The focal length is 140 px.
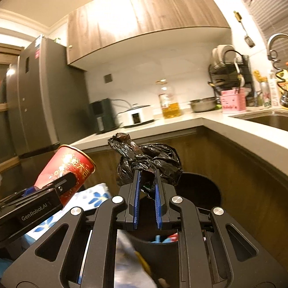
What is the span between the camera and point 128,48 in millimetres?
1018

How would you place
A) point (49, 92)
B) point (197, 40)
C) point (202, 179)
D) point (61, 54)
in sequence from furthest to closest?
1. point (197, 40)
2. point (61, 54)
3. point (49, 92)
4. point (202, 179)

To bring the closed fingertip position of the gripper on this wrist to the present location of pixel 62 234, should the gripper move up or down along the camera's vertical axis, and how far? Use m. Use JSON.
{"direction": "down", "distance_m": 0.017}

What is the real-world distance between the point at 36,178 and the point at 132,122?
1029mm

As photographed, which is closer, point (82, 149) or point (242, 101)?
point (242, 101)

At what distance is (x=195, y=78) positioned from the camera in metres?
1.168

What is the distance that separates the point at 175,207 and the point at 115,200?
3.7cm

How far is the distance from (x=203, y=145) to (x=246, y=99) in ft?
1.706

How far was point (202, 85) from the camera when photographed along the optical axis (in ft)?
3.842

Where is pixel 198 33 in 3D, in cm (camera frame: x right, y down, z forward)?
(49.2, -99.5, 82.9)

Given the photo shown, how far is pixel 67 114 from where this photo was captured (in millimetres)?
985

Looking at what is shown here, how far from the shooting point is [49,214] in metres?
0.079

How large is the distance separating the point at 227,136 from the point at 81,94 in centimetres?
132.7

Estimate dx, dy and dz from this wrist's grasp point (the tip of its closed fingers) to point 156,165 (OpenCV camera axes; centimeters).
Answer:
(1.0, -1.1, 1.1)

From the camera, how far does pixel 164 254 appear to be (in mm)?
164

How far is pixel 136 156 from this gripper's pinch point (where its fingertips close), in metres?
0.031

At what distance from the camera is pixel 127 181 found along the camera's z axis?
0.487 feet

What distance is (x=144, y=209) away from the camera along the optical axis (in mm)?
327

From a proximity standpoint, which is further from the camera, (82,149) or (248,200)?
(82,149)

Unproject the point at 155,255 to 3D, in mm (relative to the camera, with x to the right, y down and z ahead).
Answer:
(19, 193, 172)

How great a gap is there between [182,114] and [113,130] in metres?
0.599

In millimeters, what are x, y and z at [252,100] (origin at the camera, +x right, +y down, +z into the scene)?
(811, -322, 728)

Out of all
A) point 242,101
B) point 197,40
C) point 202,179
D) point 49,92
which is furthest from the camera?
point 197,40

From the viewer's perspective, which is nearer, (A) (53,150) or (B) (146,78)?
(A) (53,150)

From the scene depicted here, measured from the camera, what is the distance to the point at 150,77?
1229mm

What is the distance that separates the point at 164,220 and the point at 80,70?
1.572 meters

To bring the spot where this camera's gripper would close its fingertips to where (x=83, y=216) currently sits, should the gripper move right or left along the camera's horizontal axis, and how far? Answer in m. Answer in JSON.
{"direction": "left", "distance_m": 0.040}
